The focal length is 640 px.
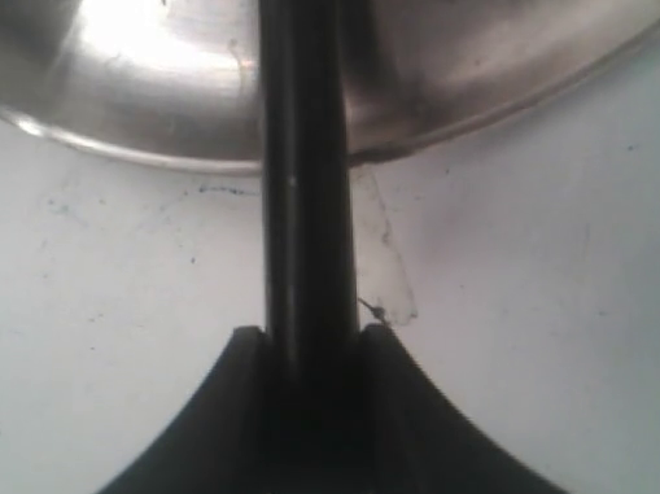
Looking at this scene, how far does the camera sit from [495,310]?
0.508ft

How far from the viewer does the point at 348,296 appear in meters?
0.109

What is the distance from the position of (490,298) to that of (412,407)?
0.072 m

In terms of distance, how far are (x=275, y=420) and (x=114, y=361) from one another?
0.097 m

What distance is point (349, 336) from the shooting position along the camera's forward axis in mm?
108

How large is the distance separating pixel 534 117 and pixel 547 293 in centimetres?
4.1

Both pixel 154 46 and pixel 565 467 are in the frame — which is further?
pixel 565 467

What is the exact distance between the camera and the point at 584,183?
146 millimetres

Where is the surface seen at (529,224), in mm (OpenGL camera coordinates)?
(46, 5, -149)

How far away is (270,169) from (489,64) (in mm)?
52

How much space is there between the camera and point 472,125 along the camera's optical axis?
133 mm

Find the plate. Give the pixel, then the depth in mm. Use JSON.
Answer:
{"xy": [147, 58], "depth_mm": 139}

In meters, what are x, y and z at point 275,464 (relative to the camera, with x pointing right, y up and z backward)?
(-0.006, -0.026, -0.076)

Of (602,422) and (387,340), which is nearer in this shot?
(387,340)

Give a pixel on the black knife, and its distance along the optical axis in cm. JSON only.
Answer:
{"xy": [307, 148], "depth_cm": 10.8}

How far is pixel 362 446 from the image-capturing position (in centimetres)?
7.9

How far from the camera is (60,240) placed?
0.534 ft

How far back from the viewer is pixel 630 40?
127 mm

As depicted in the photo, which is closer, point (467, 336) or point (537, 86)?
point (537, 86)
